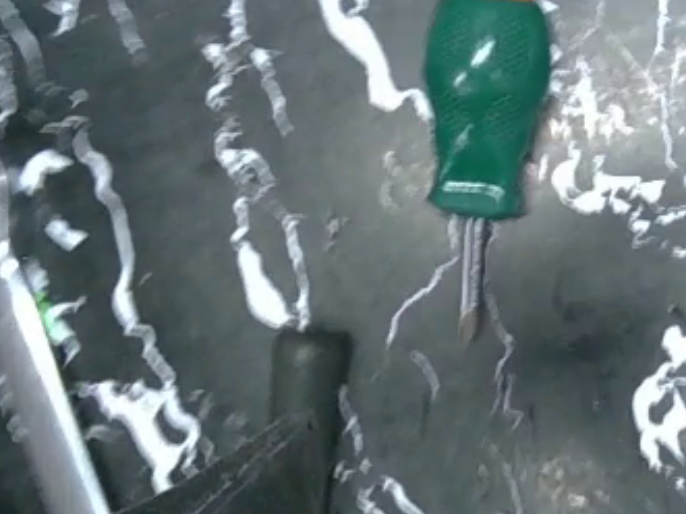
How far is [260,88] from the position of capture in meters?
0.28

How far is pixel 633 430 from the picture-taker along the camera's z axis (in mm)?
254

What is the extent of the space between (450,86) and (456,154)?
0.02 meters

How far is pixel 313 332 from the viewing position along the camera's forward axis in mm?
275

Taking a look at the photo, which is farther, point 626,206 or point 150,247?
point 150,247

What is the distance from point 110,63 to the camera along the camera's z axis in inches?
11.38

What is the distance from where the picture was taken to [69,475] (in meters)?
0.30

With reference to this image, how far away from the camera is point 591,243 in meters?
0.25

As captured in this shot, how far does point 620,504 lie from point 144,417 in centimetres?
15.1

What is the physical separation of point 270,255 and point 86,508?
0.335 feet

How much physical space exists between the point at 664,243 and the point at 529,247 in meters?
0.04

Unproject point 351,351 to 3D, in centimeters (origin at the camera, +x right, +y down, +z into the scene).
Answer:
(0.3, 2.9, 27.7)

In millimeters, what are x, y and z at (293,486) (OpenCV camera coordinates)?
(-7, 33, 129)

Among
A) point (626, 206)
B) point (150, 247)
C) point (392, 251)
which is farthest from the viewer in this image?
point (150, 247)

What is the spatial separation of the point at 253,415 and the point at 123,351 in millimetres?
46

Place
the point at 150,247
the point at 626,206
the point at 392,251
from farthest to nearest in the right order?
the point at 150,247
the point at 392,251
the point at 626,206

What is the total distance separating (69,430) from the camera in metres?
0.30

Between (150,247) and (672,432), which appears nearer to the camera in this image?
(672,432)

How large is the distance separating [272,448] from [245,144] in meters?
0.17

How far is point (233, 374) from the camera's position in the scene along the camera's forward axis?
0.944 ft

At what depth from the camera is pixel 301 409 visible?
0.27 metres

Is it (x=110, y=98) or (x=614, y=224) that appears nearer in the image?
(x=614, y=224)

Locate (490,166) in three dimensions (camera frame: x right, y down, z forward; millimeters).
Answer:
(39, -23, 234)
